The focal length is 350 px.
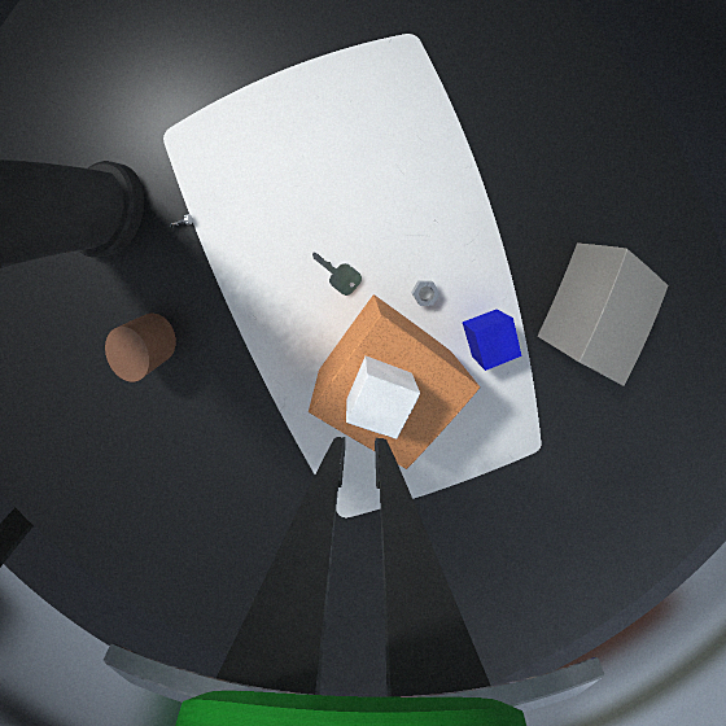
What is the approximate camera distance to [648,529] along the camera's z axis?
1.392 ft

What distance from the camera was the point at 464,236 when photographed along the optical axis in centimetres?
26.3

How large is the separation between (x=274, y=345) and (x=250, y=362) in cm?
2.8

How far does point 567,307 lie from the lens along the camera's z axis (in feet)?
0.851

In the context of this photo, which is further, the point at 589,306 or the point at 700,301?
the point at 700,301

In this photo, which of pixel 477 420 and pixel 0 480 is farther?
pixel 0 480

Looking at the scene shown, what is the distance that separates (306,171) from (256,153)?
46 millimetres

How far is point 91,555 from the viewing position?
413 millimetres

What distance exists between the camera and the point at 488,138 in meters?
0.233

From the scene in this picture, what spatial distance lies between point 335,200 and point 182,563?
20.11 inches

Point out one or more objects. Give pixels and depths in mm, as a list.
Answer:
- block (381,398): 188 mm
- bolt (186,221): 242 mm
- key (341,275): 270 mm
- cylinder (139,346): 238 mm
- box (401,354): 213 mm
- nut (431,298): 274 mm

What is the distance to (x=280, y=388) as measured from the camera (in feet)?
1.002

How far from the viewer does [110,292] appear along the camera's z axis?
0.268 metres

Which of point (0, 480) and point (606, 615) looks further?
point (606, 615)

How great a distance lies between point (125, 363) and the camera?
9.54 inches

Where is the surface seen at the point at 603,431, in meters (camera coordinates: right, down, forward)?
(0.286, 0.081, 0.336)

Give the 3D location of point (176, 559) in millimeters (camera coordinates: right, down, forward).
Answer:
(-272, 287, 398)

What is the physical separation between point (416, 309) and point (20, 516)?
1.408m
